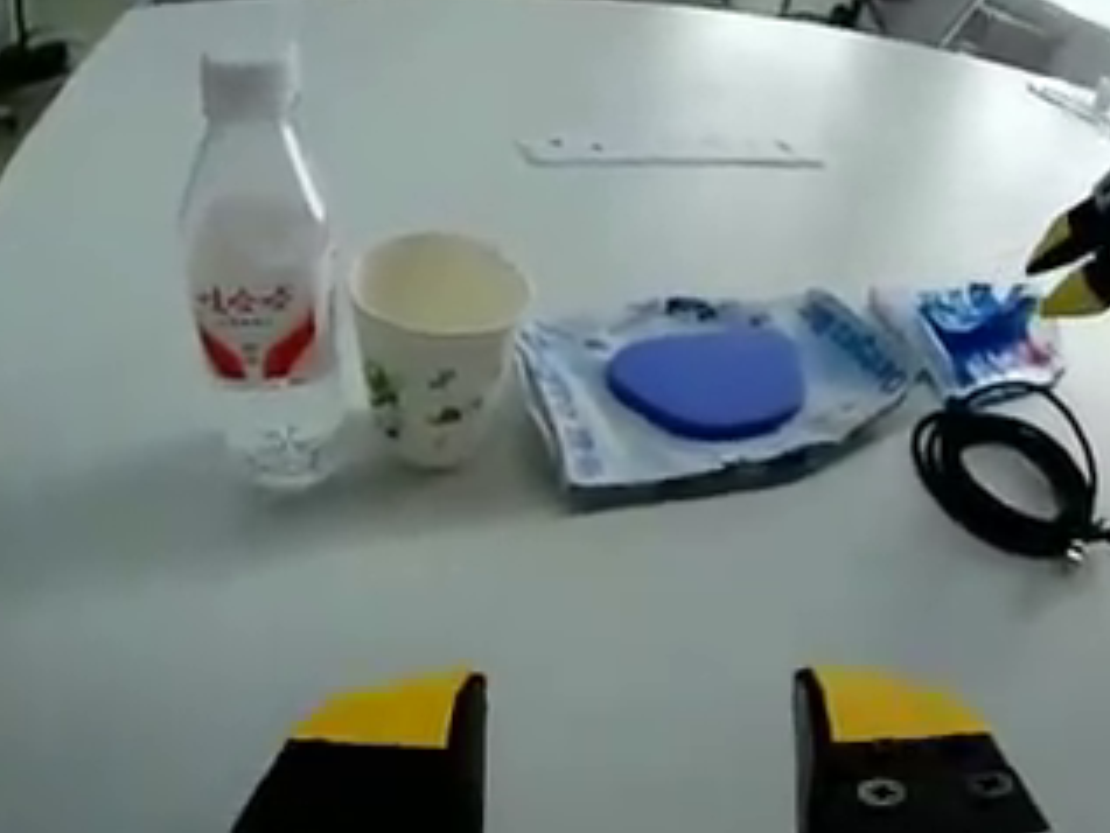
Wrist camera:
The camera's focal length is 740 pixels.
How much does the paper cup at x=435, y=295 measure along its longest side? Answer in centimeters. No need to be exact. 10
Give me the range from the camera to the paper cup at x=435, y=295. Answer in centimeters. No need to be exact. 31
